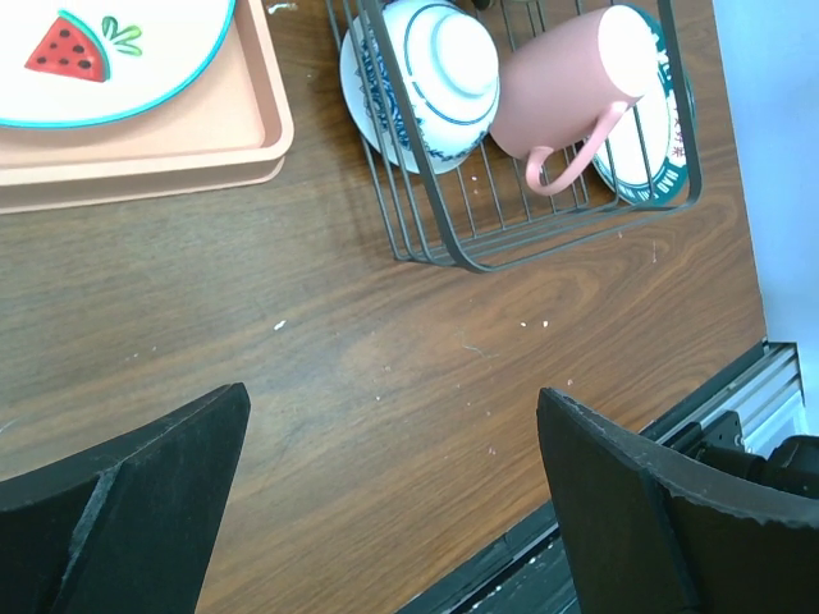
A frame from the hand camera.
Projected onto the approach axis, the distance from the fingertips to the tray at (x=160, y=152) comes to 0.162 m.
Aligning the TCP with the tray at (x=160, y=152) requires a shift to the left.
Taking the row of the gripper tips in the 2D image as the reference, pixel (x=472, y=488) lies below it.
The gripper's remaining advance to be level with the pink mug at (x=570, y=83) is 0.247 m.
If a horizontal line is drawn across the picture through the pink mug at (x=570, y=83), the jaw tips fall below it.
